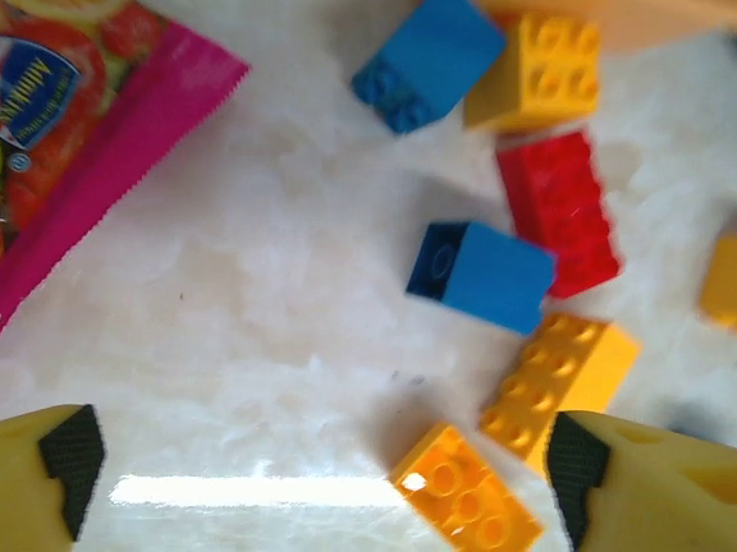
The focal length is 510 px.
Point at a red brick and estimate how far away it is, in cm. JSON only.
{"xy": [555, 210], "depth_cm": 19.6}
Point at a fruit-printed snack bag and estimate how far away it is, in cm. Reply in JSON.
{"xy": [9, 183], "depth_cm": 14.2}
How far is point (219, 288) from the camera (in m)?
0.185
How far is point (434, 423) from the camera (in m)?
0.209
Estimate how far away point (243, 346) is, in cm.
18.8
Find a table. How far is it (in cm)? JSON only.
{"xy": [241, 323], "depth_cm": 18.8}
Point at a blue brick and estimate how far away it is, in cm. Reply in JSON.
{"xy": [483, 274], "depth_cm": 17.7}
